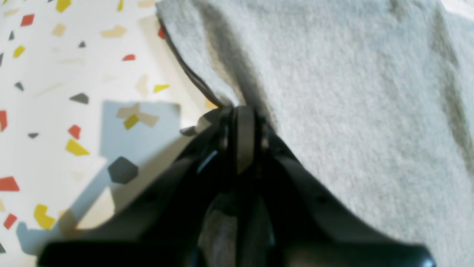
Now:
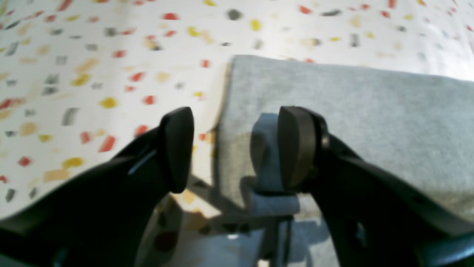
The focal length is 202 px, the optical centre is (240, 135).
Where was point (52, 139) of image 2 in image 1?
out of view
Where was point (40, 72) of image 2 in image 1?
out of view
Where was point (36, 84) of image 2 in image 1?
out of view
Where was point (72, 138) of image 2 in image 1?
out of view
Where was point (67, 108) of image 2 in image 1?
out of view
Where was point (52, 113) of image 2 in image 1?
out of view
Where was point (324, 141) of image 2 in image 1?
on the gripper
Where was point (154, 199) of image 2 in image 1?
on the gripper
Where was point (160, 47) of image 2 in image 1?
out of view
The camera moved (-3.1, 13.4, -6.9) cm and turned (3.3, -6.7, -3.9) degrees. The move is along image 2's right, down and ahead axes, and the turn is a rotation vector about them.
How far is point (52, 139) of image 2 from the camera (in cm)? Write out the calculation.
In image 1: out of view, so can't triangulate
Depth ~ 13.7 cm
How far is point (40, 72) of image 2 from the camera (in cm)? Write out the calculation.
In image 1: out of view, so can't triangulate
Depth ~ 15.0 cm
